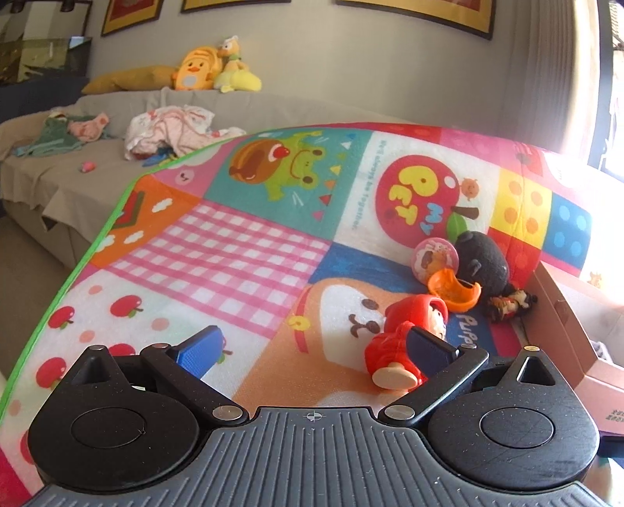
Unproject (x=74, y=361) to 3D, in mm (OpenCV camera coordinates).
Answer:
(-161, 70, 138)

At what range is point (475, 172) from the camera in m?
0.354

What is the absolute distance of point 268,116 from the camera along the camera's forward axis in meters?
1.015

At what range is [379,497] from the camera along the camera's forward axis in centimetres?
3.6

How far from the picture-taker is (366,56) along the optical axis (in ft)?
3.297

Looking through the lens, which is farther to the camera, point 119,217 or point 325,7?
point 325,7

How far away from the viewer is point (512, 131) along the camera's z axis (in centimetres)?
78.3

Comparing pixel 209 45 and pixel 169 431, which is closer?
pixel 169 431

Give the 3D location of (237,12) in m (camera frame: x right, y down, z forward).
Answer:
(-0.377, -1.232, 1.043)

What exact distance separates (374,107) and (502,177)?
0.891 meters

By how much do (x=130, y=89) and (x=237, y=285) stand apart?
160.8 centimetres

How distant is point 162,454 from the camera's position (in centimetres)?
4.3

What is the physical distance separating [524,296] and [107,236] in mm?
490

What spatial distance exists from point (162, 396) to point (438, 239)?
307 millimetres

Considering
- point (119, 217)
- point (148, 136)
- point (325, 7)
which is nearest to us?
point (119, 217)

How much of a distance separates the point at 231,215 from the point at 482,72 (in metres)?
1.197

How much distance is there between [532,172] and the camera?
341mm

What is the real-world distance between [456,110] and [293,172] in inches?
38.97

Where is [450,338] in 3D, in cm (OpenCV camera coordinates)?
(12.6, 7.4, 23.7)

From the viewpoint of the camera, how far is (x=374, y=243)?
1.205ft

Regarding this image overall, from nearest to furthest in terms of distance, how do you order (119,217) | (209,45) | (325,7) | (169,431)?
(169,431) < (119,217) < (325,7) < (209,45)

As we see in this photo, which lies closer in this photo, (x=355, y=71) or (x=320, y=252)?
(x=320, y=252)

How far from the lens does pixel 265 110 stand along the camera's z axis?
1.014 m
